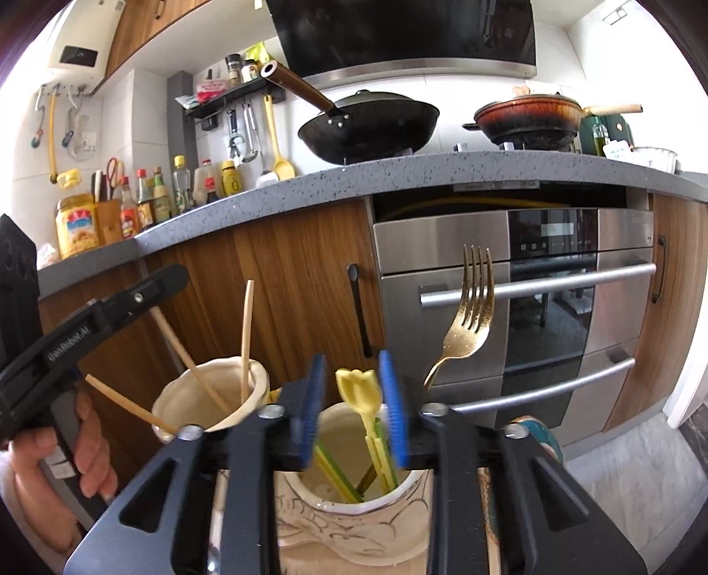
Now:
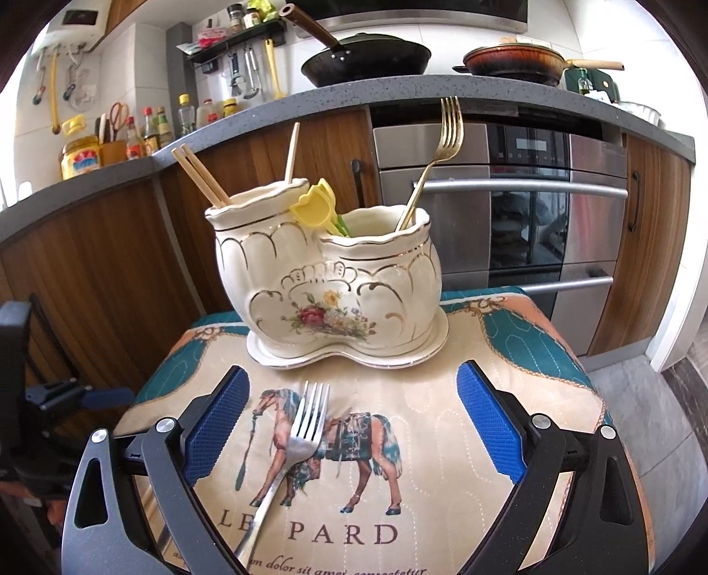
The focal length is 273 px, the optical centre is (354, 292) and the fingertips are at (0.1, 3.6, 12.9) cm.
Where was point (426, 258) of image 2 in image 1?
[418, 503]
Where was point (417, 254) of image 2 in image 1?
[406, 504]
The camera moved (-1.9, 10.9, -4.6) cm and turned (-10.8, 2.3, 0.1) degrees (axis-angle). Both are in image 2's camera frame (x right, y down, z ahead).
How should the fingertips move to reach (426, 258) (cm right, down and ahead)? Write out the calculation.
Match in image 1: (418, 503)
Lens distortion: too large to triangulate
Estimated depth ≈ 17.4 cm
Right of the camera = (x − centre x) × depth / focal length = (426 − 354) × 17.4 / 273 = 4.6 cm
Down from the camera = (y − centre y) × depth / focal length = (258 − 292) × 17.4 / 273 = -2.2 cm
From the fingertips = (right, down, depth) − fingertips = (4.6, -2.2, 17.4) − (0.1, 3.6, 12.9) = (4.5, -5.8, 4.5) cm
Between the fingers? no
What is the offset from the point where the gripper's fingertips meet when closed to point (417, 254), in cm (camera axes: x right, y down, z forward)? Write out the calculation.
Match in image 1: (406, 504)
Lens distortion: too large to triangulate
Estimated depth ≈ 16.9 cm
Right of the camera = (x − centre x) × depth / focal length = (417 − 354) × 16.9 / 273 = 3.9 cm
Down from the camera = (y − centre y) × depth / focal length = (254 − 292) × 16.9 / 273 = -2.4 cm
From the fingertips = (right, down, depth) − fingertips = (3.9, -2.4, 16.9) − (0.1, 3.6, 12.9) = (3.8, -6.0, 4.0) cm
Between the fingers? no
